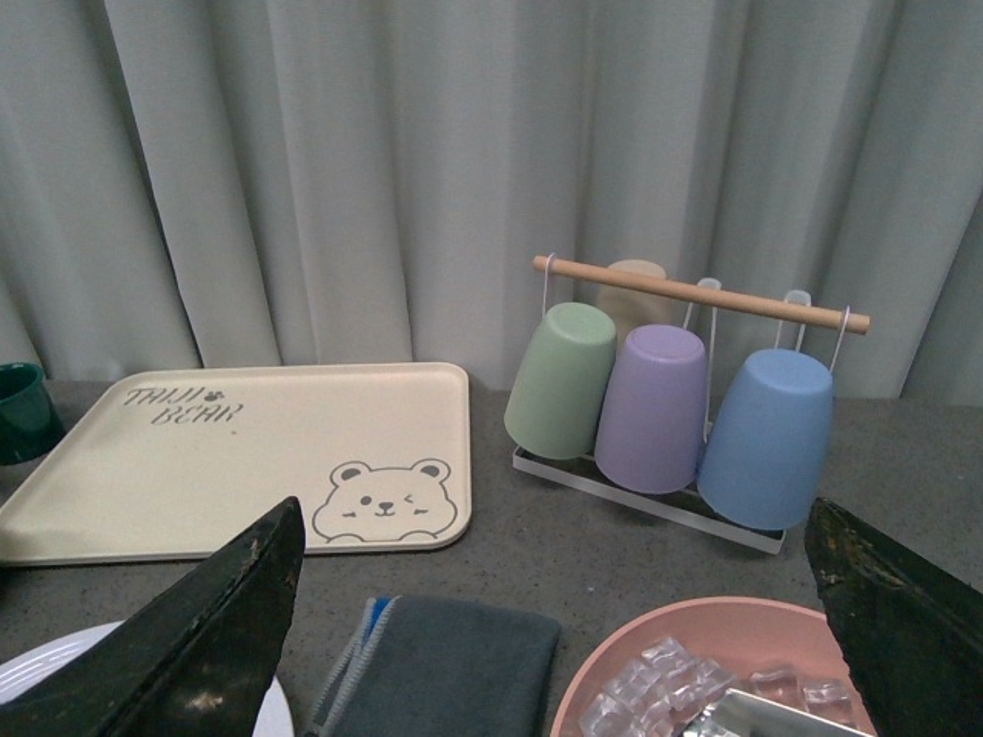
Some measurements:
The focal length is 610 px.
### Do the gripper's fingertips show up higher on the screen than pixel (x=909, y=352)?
No.

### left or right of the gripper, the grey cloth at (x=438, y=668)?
Should be left.

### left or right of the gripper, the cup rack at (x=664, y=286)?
Should be right.

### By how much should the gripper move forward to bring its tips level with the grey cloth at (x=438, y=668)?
15.2 centimeters forward.

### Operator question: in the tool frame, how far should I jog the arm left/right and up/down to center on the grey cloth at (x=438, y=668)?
The gripper should go 4.0 centimeters left and 26.4 centimeters down.

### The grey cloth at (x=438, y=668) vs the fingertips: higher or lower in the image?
The grey cloth at (x=438, y=668) is lower in the image.

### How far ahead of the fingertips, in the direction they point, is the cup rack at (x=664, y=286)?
37.2 centimeters in the pointing direction.

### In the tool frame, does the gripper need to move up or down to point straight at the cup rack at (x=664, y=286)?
In the gripper's frame, pointing straight at the cup rack at (x=664, y=286) requires the gripper to move down.

